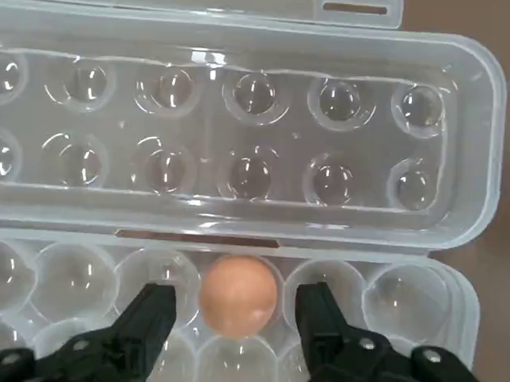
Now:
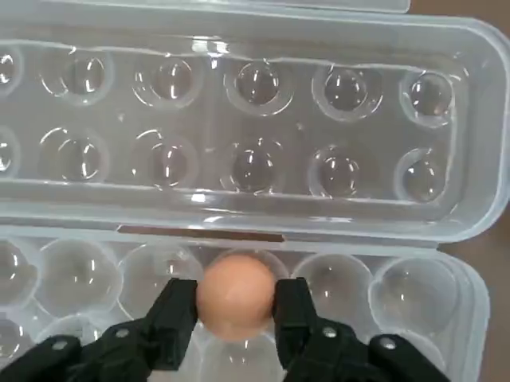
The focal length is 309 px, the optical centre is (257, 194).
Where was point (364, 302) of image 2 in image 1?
[358, 309]
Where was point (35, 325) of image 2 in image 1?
[30, 329]
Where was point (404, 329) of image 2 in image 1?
[396, 335]
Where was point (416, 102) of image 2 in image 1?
[408, 113]
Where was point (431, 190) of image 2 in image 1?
[423, 199]
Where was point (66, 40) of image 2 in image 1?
[70, 50]
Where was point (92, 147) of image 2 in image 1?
[92, 153]
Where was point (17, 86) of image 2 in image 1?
[21, 93]
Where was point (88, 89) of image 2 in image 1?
[90, 97]
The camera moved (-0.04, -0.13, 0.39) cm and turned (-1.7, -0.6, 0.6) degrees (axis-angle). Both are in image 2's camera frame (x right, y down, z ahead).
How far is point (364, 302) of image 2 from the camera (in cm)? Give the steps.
Match in image 1: (358, 309)
Lens distortion: small
Corrected for the turn = (358, 309) rotated by (1.7, 0.6, -0.6) degrees = (362, 298)
Parallax in y = 298 - 302 = -4 px, too small to triangulate
Estimated depth ≈ 17.9 cm
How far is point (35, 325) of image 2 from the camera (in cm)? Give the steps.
Match in image 1: (30, 329)
Lens distortion: small
Corrected for the turn = (30, 329) rotated by (1.7, 0.6, -0.6) degrees = (39, 320)
Parallax in y = 320 - 325 = -5 px, too small to triangulate
Estimated depth ≈ 17.8 cm
